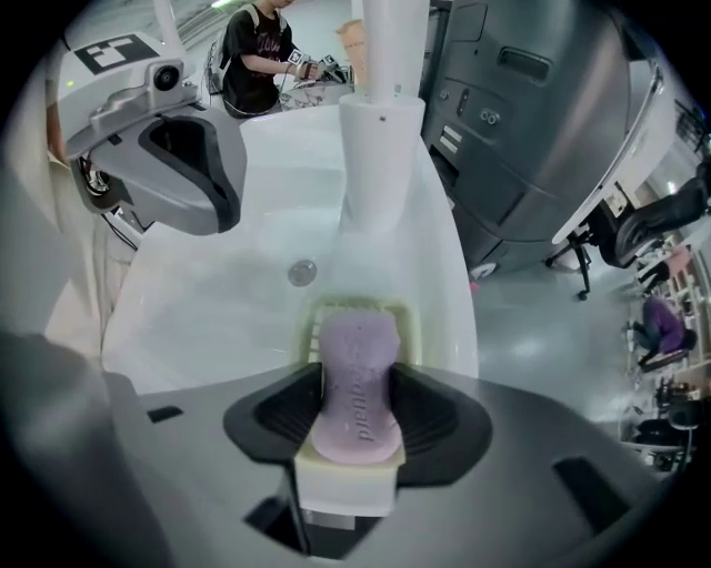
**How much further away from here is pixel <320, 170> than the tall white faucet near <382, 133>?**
21.7 cm

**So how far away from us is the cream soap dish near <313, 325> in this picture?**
13.1 cm

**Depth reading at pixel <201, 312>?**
27.1 cm

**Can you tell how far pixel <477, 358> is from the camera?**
9.4 cm

